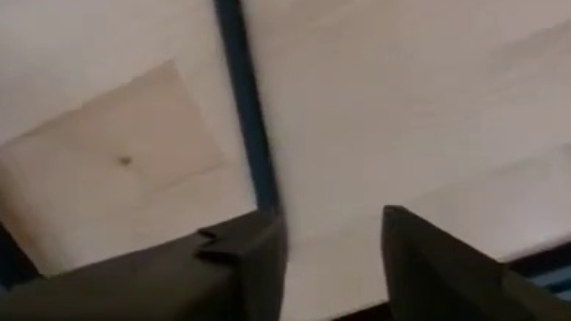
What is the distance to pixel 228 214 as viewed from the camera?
20.5 centimetres

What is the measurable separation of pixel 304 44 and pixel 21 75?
112 millimetres

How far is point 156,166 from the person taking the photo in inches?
7.74

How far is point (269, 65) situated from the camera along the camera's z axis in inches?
7.11

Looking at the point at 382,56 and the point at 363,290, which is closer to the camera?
the point at 382,56

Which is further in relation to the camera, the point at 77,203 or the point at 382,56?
the point at 77,203

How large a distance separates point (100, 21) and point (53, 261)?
11.2 centimetres

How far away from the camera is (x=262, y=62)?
0.180m

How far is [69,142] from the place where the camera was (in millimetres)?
193

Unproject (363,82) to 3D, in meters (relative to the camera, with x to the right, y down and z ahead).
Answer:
(0.030, -0.030, 0.183)

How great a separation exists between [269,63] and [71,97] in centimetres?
8.0

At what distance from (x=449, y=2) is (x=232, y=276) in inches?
5.61

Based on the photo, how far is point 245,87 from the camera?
18.0 centimetres

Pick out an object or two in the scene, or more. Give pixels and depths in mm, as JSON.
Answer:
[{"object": "black pen", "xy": [238, 66], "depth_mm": 177}]

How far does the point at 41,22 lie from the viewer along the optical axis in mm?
175

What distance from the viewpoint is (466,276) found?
0.073m

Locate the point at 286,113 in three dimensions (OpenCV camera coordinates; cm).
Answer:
(0.0, -1.9, 18.8)
